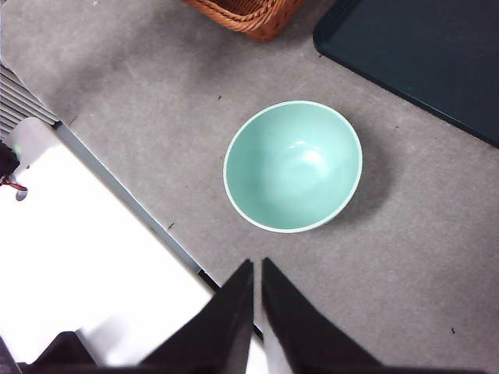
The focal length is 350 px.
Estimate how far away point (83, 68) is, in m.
0.503
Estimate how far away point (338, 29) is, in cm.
38.8
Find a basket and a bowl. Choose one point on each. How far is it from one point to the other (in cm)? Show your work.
Basket: pixel (260, 19), depth ≈ 35.0 cm
Bowl: pixel (293, 161), depth ≈ 35.6 cm
Difference in the image plane ≈ 14.5 cm
Depth difference = 35.6 - 35.0 = 0.6 cm
Straight-line distance = √(difference in the image plane² + depth difference²) = √(14.5² + 0.6²) = 14.5 cm
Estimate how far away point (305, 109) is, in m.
0.324
